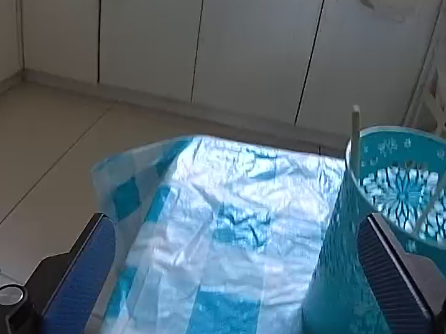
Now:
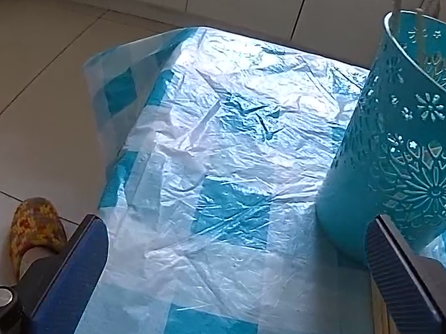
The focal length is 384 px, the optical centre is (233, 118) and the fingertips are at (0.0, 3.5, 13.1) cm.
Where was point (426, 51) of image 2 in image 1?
[398, 161]
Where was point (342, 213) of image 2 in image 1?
[322, 317]
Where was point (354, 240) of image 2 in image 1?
out of view
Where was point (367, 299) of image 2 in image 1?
out of view
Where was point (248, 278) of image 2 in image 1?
out of view
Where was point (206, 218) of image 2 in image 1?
[199, 325]
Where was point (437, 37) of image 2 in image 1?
[408, 146]
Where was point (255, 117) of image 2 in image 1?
[246, 227]
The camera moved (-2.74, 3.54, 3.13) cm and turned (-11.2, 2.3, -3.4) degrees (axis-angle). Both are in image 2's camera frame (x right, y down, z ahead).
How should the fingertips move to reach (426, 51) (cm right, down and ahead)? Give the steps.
Same point in image 1: (398, 161)
Lens distortion: too large to triangulate
Estimated depth ≈ 26.5 cm
Right of the camera ≈ 14.8 cm
Down from the camera ≈ -5.1 cm
From the fingertips = (right, down, depth) - fingertips = (14.8, -5.1, 26.5) - (0.0, 3.5, 13.1) = (14.8, -8.6, 13.4) cm
Between the fingers? no
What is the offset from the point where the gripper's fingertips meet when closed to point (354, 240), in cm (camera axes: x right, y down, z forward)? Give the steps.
Same point in image 1: out of view, so can't triangulate
Estimated depth ≈ 25.5 cm
Right of the camera ≈ 8.6 cm
Down from the camera ≈ 8.7 cm
From the fingertips = (right, down, depth) - fingertips = (8.6, 8.7, 25.5) - (0.0, 3.5, 13.1) = (8.6, 5.2, 12.4) cm
Between the fingers? no
